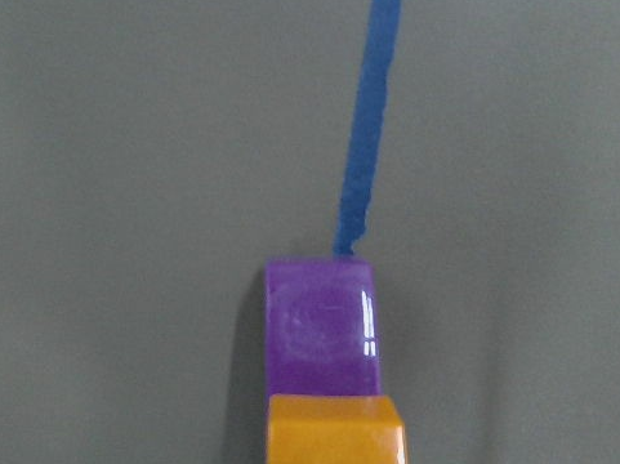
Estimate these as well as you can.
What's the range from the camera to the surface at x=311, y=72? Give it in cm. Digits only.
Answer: 19.7
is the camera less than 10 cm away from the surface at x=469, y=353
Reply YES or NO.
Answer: NO
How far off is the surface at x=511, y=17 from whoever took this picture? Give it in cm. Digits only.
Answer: 19.3
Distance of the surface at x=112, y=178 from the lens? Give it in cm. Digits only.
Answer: 20.1
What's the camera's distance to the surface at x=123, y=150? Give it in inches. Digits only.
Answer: 7.9
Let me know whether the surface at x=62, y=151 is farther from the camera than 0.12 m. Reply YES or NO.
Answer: YES
